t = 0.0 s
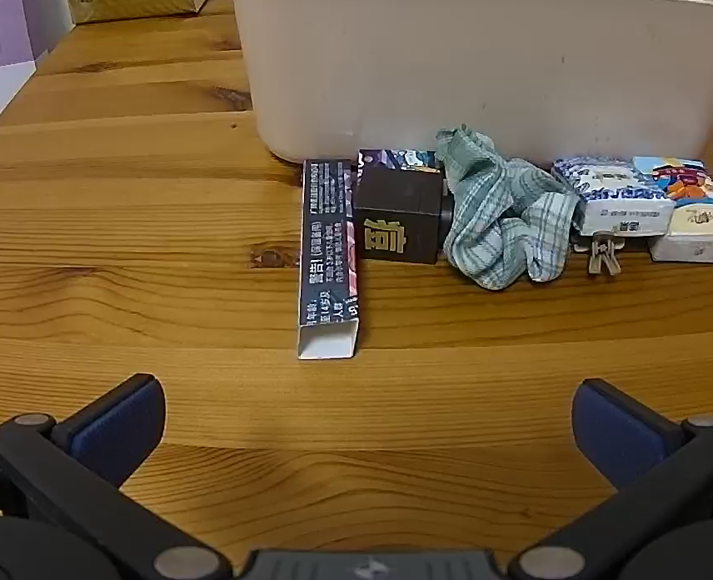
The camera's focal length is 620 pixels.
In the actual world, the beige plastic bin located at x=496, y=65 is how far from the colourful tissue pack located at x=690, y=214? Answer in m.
0.128 m.

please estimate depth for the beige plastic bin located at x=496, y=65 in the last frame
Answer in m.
0.281 m.

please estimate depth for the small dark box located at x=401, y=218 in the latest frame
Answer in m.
0.282 m.

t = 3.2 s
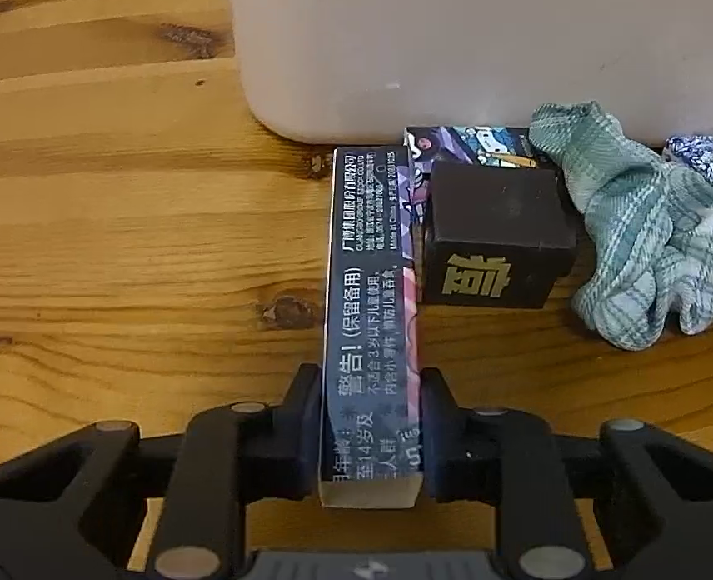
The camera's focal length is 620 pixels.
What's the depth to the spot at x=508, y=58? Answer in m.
0.186 m.

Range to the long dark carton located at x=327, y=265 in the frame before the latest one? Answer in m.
0.268 m.

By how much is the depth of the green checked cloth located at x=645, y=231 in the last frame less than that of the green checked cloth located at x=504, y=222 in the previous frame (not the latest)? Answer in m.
0.114 m.

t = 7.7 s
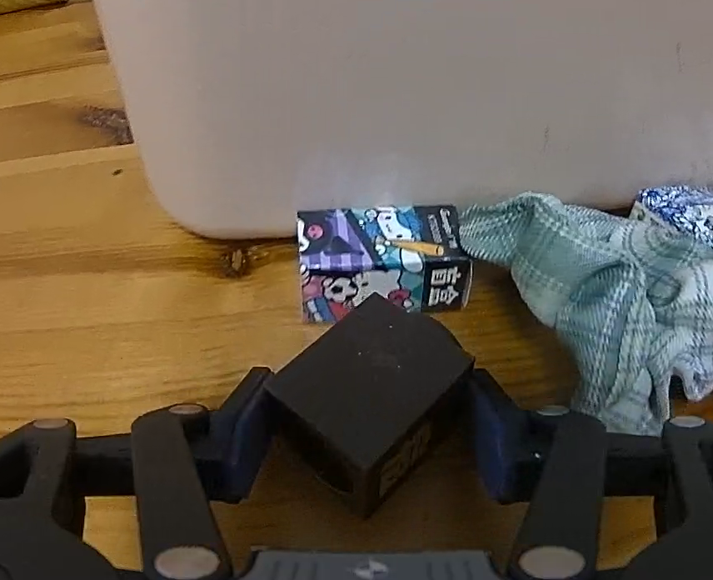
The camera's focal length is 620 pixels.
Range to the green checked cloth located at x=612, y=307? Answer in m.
0.146 m.

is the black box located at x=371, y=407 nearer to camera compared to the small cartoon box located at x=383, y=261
Yes.

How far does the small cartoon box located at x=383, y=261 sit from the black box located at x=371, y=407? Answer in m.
0.055 m.

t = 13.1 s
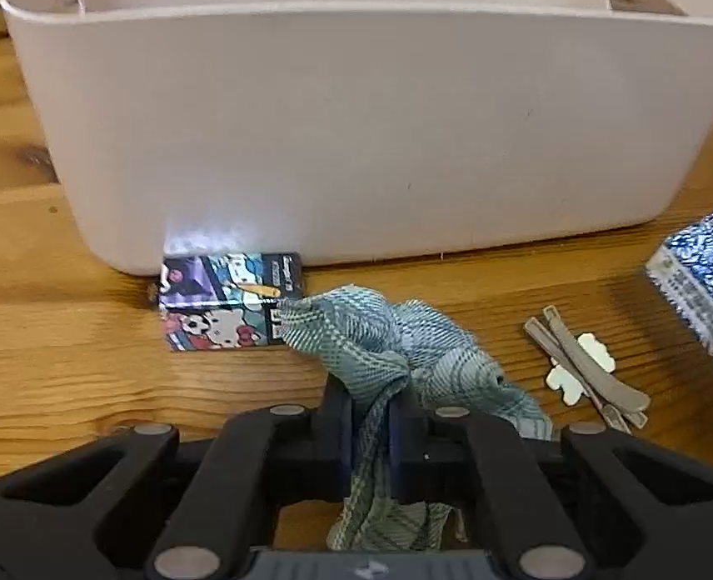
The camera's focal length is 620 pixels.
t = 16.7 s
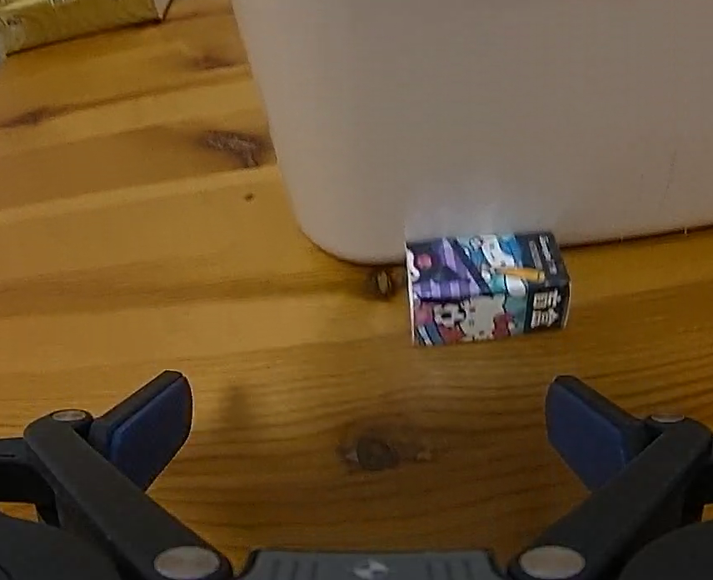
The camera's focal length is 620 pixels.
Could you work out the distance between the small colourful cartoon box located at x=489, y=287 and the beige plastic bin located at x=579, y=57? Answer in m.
0.074 m.

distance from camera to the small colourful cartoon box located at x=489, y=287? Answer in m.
0.187 m.

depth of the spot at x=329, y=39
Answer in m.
0.143 m.

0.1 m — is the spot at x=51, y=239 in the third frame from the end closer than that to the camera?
No.

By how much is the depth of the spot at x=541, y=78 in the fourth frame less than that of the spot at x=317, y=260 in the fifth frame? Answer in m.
0.053 m.

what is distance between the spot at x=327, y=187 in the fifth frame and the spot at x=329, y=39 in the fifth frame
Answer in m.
0.056 m.

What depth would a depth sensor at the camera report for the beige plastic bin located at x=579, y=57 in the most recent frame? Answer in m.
0.145 m.

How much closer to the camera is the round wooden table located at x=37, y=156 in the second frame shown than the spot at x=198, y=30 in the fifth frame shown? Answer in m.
0.143 m.

